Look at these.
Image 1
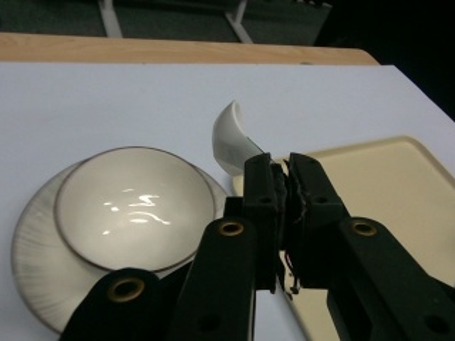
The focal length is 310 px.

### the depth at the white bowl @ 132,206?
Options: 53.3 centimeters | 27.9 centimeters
27.9 centimeters

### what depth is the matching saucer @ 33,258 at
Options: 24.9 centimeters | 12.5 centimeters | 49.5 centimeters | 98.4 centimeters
24.9 centimeters

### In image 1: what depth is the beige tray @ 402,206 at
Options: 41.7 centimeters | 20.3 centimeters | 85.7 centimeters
41.7 centimeters

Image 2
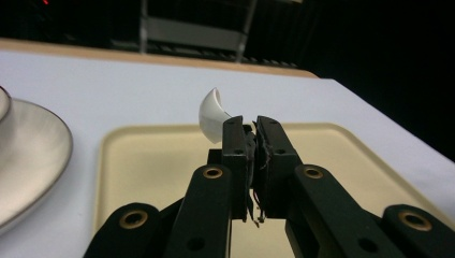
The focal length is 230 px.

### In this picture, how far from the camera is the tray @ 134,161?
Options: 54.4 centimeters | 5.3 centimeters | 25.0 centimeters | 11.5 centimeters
25.0 centimeters

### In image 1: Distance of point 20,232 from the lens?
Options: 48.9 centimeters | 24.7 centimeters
24.7 centimeters

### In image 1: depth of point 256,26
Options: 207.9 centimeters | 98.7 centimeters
207.9 centimeters

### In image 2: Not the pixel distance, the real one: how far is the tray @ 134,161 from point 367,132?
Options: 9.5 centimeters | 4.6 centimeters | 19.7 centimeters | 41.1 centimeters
41.1 centimeters

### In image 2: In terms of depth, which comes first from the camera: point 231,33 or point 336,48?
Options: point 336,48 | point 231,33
point 336,48

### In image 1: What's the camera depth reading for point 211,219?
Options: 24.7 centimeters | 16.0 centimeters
24.7 centimeters

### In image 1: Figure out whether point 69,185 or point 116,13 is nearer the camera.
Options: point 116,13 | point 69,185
point 69,185

